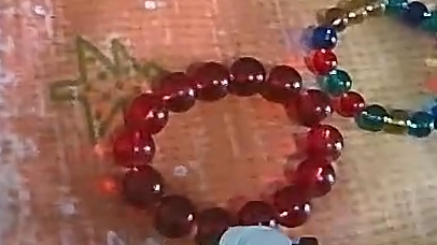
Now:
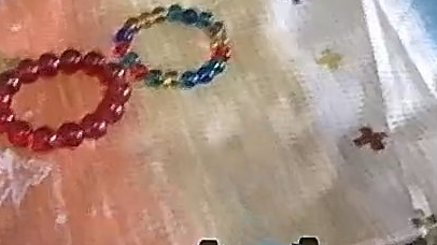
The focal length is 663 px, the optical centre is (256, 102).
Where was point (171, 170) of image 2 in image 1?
out of view
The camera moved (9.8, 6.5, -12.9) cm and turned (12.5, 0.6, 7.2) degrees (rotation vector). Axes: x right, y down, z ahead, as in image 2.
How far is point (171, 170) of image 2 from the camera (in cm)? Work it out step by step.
Same point in image 1: out of view, so can't triangulate
Depth by eye ≈ 32.2 cm
